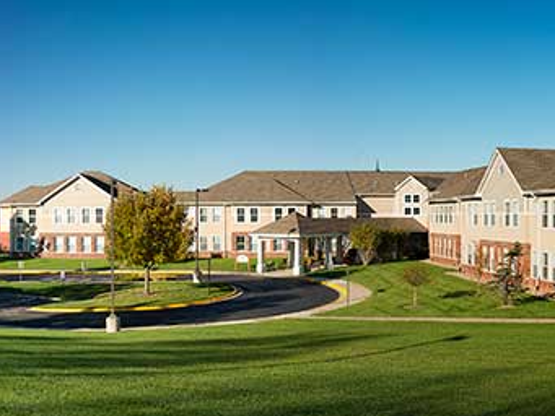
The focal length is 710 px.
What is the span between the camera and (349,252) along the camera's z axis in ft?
184

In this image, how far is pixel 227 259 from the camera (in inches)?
2573

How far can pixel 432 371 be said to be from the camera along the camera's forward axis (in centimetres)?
1487

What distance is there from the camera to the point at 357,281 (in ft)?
145

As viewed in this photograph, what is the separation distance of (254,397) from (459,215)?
40066mm

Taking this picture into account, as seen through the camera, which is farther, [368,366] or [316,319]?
[316,319]

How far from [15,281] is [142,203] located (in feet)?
50.0

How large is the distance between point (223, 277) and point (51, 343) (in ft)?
105

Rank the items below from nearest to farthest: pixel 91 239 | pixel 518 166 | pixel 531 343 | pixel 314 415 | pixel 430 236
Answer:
1. pixel 314 415
2. pixel 531 343
3. pixel 518 166
4. pixel 430 236
5. pixel 91 239

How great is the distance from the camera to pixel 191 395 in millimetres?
11604

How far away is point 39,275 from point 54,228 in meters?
15.9

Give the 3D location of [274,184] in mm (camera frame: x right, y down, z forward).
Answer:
(-246, -2297, 69545)

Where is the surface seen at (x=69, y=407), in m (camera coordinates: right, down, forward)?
(-2.95, 2.84, 10.37)

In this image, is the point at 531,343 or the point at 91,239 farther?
the point at 91,239

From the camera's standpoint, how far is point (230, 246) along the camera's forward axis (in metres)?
67.3

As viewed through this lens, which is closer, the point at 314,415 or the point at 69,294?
the point at 314,415

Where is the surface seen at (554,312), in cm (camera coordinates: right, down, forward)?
(1120, 425, 2810)

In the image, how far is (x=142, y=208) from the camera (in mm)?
39564

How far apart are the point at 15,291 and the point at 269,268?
18491mm

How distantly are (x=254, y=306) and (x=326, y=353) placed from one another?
16.5 metres

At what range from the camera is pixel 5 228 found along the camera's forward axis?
76.7 meters

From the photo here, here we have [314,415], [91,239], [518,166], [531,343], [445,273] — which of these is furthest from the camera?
[91,239]

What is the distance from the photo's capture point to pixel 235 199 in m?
67.5
